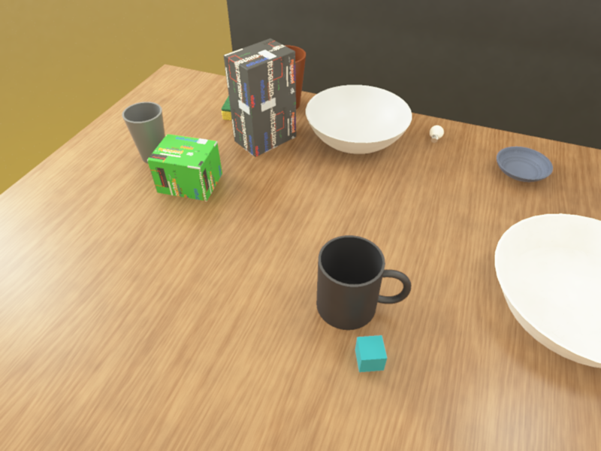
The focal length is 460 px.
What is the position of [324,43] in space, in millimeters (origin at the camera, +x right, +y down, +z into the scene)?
(68, -502, 1261)

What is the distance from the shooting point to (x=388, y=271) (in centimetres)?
54.0

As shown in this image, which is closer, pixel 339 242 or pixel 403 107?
pixel 339 242

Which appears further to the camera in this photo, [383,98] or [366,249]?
[383,98]

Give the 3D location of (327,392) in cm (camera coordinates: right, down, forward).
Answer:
(3.0, 19.1, 52.0)

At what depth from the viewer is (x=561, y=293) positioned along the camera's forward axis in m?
0.610

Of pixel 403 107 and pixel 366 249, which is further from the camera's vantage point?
pixel 403 107

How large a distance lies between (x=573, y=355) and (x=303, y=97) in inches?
27.06

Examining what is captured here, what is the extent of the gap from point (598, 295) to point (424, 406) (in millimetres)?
297

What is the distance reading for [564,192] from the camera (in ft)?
2.486

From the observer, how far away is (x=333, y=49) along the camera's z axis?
1.264m

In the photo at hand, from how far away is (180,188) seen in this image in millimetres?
736

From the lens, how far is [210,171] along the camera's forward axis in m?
0.737

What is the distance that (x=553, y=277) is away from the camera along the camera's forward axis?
0.628m

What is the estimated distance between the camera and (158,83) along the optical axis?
1.014 meters

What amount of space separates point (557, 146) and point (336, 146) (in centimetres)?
41.8

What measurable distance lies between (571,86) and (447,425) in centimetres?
96.1

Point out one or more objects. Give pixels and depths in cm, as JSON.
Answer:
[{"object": "cup", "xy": [145, 130], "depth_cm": 75.3}, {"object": "mug", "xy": [353, 269], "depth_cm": 60.7}, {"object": "cube", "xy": [370, 353], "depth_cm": 52.1}, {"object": "bulb", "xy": [436, 133], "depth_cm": 84.3}]
